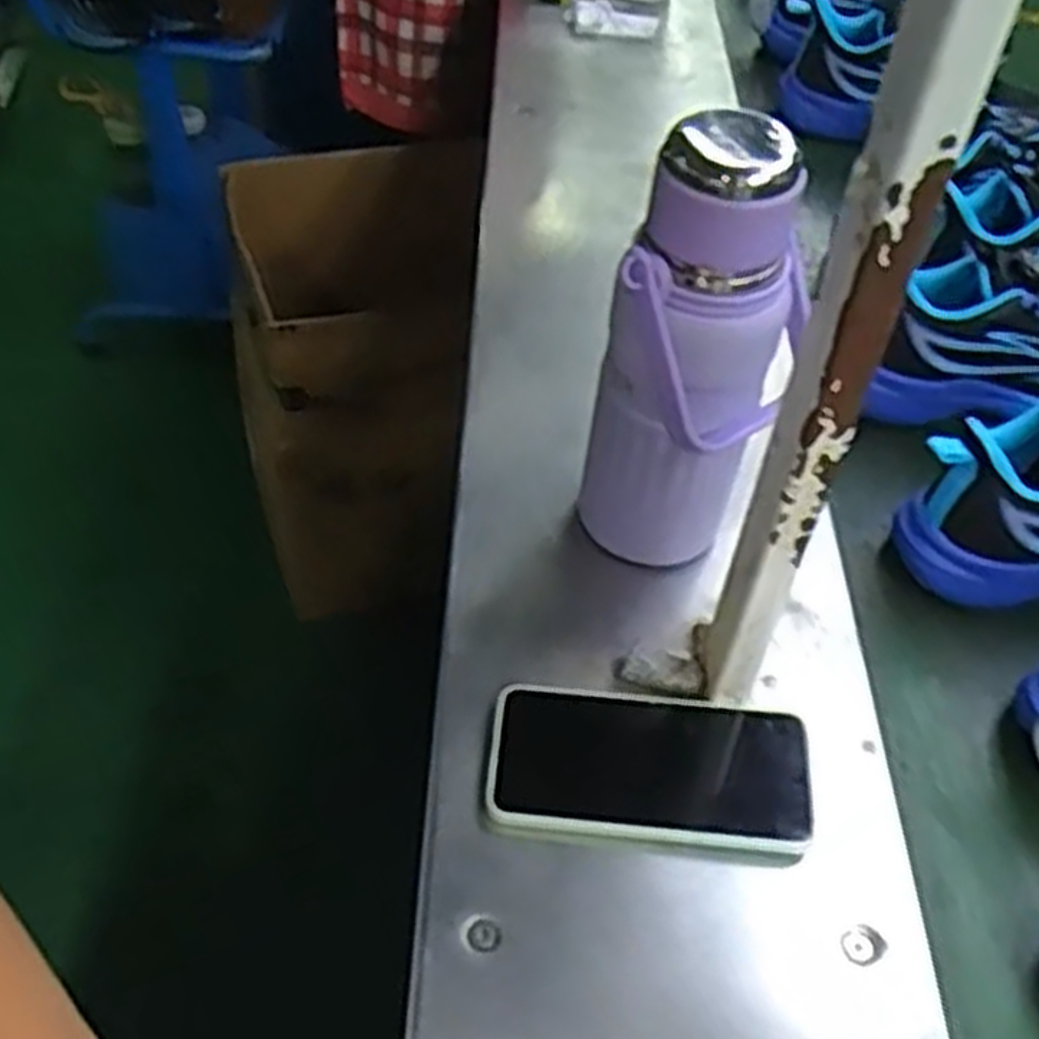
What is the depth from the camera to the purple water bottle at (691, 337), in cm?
59.2
